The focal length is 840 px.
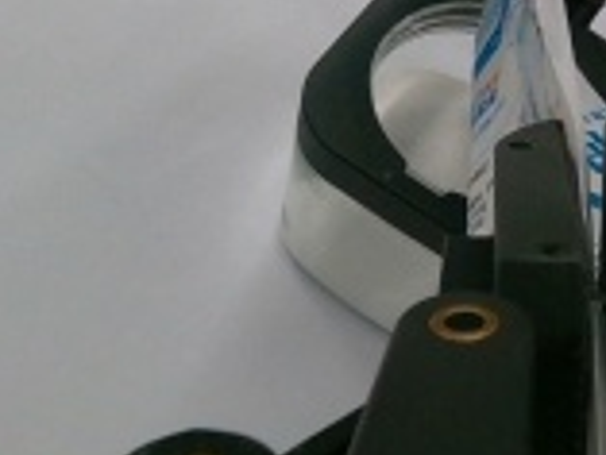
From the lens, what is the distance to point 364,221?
0.665ft

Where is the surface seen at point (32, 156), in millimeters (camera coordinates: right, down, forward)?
(-77, -22, 271)

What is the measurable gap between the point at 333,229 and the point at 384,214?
28mm

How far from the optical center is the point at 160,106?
28.2 cm

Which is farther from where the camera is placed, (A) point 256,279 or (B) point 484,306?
(A) point 256,279

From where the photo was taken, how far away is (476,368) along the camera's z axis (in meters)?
0.07

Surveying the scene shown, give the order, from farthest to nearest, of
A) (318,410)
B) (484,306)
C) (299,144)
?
(318,410), (299,144), (484,306)

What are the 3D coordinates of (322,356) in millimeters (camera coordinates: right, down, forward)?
(7, 38, 252)

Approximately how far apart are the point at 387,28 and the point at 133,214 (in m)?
0.10

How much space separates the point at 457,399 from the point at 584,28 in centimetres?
17.2

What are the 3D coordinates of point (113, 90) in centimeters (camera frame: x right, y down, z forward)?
(-5.7, -4.4, 28.3)

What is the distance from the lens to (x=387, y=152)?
0.19 metres

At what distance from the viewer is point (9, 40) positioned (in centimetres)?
28.7

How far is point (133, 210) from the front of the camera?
0.874 feet

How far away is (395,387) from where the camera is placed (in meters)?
0.07

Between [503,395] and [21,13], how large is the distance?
0.26 m

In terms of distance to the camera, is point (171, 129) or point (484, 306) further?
point (171, 129)

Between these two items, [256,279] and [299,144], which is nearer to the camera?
[299,144]

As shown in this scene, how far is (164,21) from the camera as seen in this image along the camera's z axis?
0.29 meters

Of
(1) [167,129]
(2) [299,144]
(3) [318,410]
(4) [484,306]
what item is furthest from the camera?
(1) [167,129]

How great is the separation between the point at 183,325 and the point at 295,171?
0.06 meters

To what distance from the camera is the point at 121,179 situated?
0.27 metres

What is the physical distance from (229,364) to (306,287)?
0.03 m
